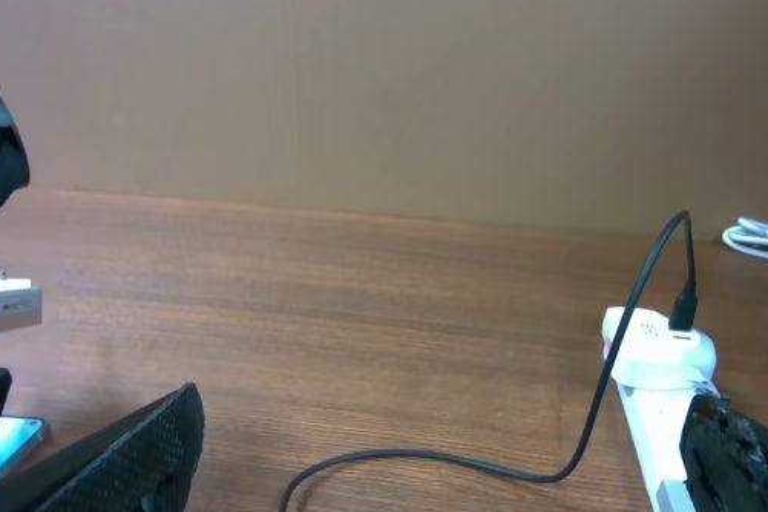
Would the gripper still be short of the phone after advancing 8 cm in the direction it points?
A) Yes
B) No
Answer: A) Yes
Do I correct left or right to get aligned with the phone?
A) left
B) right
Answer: A) left
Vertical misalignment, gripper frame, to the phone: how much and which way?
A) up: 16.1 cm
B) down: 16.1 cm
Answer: B) down: 16.1 cm
